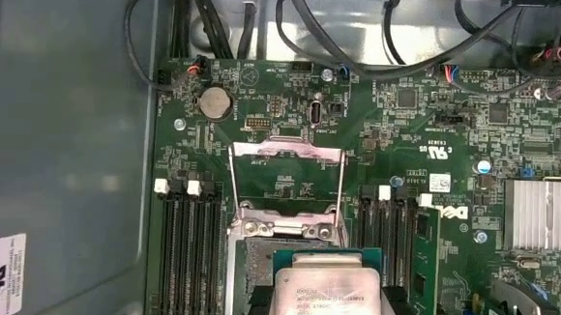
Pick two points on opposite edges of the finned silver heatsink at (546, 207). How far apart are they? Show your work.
True span ≈ 4.0 cm
Edge pixels: (546, 181), (546, 248)
Span in pixels = 248 - 181 = 67 px
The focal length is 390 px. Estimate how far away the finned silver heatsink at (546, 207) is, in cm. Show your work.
Distance = focal length · true span / span in pixels = 390 · 4.0 / 67 = 23.3 cm
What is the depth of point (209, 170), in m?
0.248
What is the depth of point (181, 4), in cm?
26.8
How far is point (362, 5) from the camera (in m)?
0.263
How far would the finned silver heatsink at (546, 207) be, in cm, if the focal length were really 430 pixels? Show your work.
Distance = focal length · true span / span in pixels = 430 · 4.0 / 67 = 25.7 cm
